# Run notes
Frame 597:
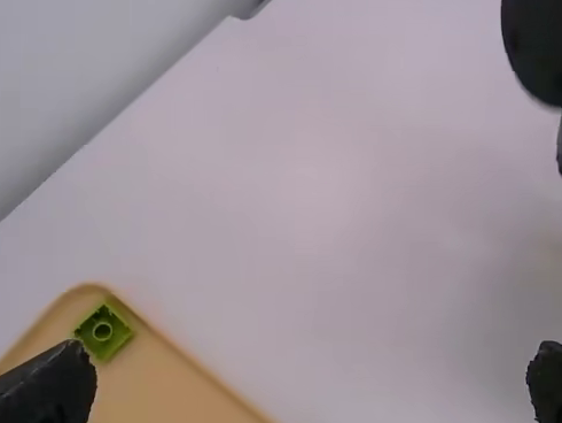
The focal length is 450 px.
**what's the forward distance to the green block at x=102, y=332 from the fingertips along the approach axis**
Along where the gripper points, the separation between its tips and the green block at x=102, y=332 is 188 mm.

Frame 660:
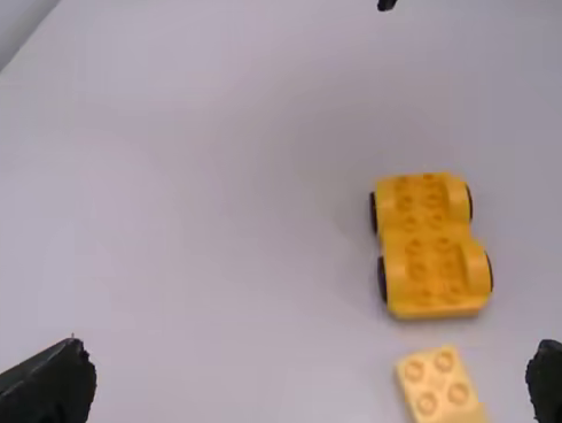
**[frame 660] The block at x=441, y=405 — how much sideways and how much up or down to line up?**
The planar move that aligns the end effector with the block at x=441, y=405 is 64 mm right and 105 mm down.

